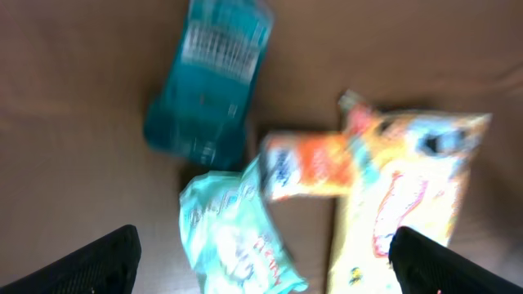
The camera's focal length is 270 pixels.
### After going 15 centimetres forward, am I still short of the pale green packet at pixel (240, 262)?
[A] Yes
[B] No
B

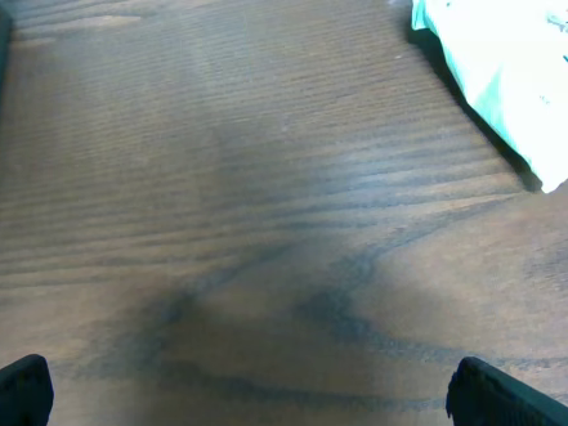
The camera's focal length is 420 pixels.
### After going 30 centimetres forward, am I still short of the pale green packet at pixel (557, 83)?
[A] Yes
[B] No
B

